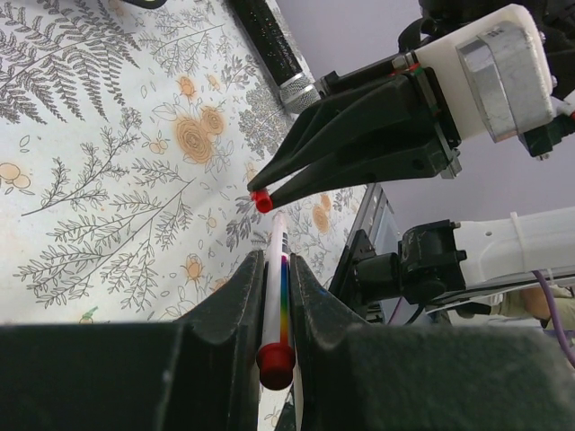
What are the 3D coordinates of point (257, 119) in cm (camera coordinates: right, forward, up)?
(-2.7, 41.9, 11.8)

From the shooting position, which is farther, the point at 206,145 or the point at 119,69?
the point at 206,145

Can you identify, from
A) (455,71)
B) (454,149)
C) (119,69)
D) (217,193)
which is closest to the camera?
(455,71)

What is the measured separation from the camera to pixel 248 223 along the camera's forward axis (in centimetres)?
34.9

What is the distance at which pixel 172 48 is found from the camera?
330 millimetres

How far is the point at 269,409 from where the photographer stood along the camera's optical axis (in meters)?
0.298

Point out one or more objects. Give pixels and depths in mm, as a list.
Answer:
- white marker (277,269): 133 mm
- red cap (261,200): 235 mm

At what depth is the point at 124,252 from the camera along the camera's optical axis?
9.10 inches

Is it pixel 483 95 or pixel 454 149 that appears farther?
pixel 454 149

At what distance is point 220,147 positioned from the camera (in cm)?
34.5

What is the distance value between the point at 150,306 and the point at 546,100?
24.2 cm

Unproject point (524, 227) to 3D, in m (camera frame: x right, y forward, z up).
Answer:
(0.270, 0.385, -0.010)

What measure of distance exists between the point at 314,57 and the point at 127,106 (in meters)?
0.465

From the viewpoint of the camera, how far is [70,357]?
3.2cm

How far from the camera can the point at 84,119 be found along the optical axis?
23.5 centimetres

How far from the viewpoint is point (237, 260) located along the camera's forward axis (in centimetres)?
31.9

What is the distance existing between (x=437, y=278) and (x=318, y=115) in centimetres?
27.2

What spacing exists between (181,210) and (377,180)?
6.03 inches
